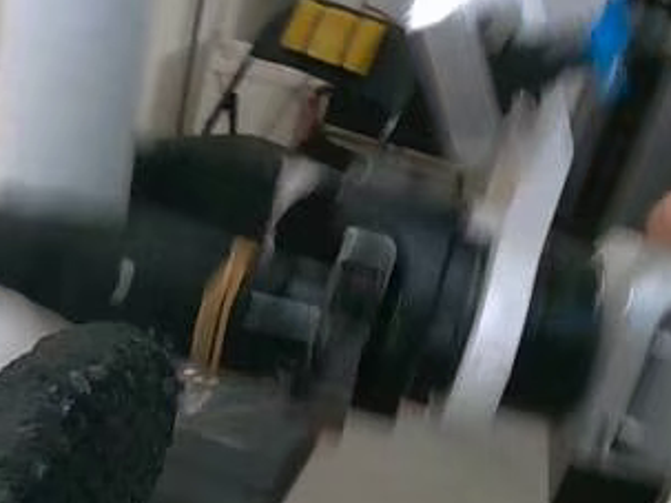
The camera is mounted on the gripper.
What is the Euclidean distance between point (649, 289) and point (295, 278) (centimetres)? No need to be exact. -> Roughly 9 centimetres
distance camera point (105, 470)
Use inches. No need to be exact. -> Roughly 3 inches
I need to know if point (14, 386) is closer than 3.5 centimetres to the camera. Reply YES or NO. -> NO
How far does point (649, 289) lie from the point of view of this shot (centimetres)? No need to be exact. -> Roughly 21 centimetres
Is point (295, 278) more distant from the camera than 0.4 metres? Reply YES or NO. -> NO
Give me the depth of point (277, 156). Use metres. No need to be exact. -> Roughly 0.23 metres
